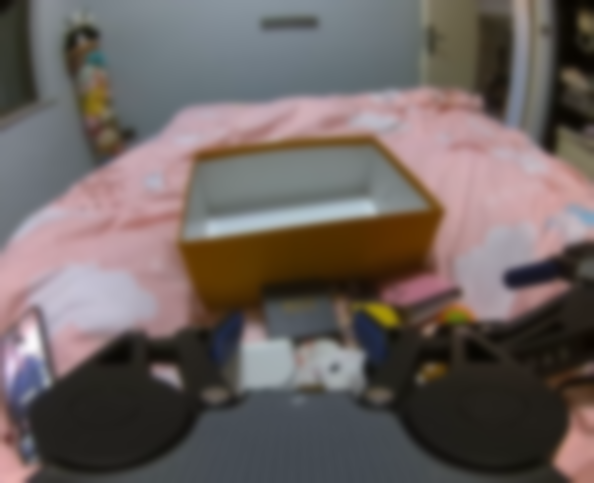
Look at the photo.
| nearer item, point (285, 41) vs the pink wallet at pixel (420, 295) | The pink wallet at pixel (420, 295). |
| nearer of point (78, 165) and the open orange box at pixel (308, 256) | The open orange box at pixel (308, 256). |
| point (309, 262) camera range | 0.310 metres. |
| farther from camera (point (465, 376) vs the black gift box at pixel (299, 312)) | The black gift box at pixel (299, 312). |
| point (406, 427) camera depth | 0.049 metres. |
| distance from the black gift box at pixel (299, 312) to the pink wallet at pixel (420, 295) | 0.138 metres. |
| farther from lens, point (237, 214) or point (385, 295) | Point (237, 214). |
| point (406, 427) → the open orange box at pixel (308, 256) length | 0.258 metres. |
